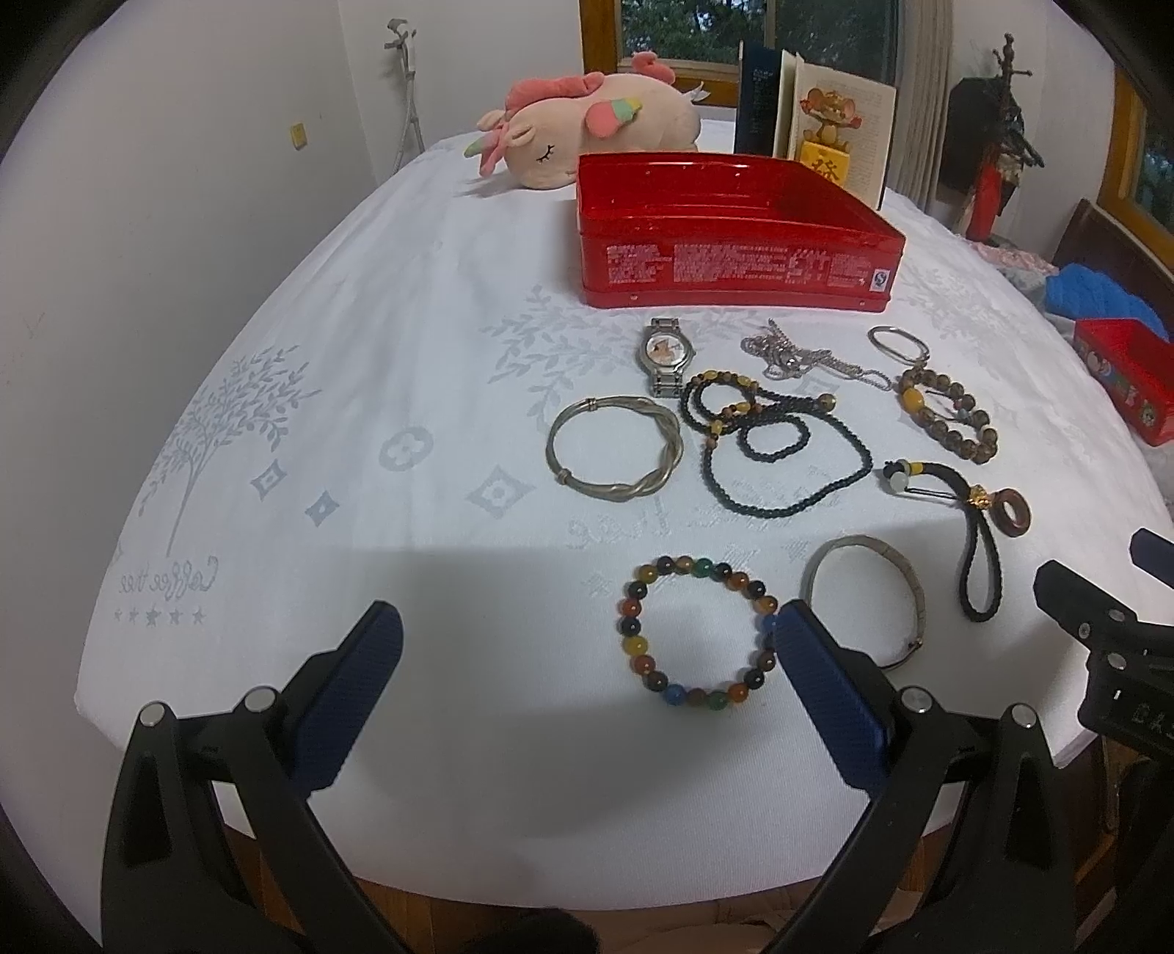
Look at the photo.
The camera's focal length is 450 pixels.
Q1. In a depth visualization where nearer surfaces are drawn brighter, which would appear darker, the watch or the plush toy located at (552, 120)?
A1. the plush toy

Q2. Ranked by vertical place in the image, with rank 1 nearest the top edge, which of the watch or the plush toy has the higher-numbered rank?
A2. the watch

Q3. If the plush toy and the watch were lined up directly in front of the lens without changing how far each is from it, which would stay fully visible, the plush toy or the watch?
A3. the watch

